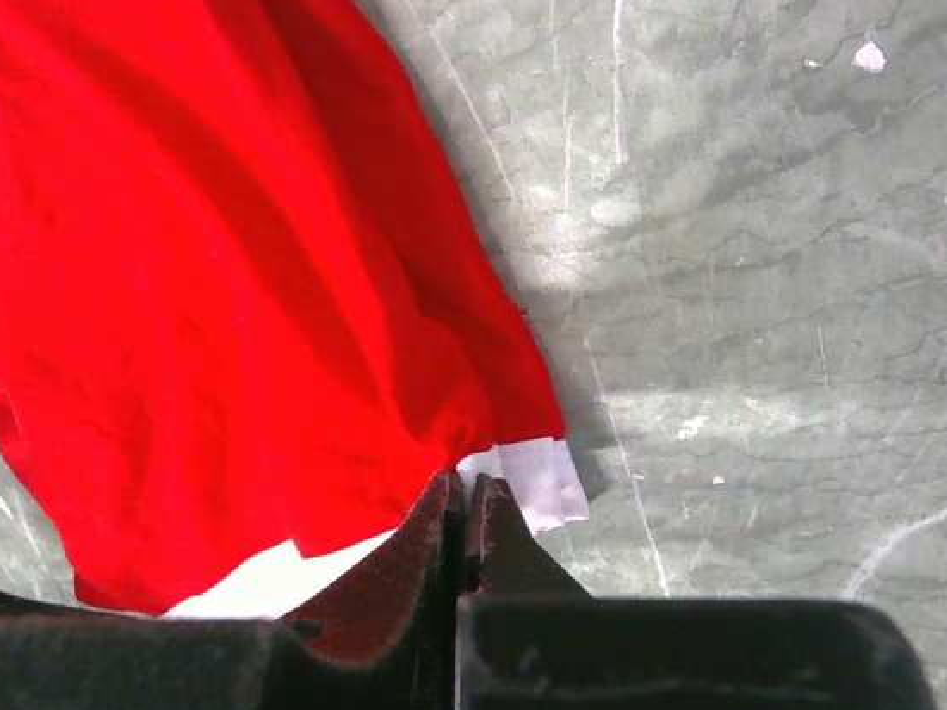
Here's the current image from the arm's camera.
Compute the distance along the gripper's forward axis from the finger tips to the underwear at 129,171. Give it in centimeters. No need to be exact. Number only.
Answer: 8
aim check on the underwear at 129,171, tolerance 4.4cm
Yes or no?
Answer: No.
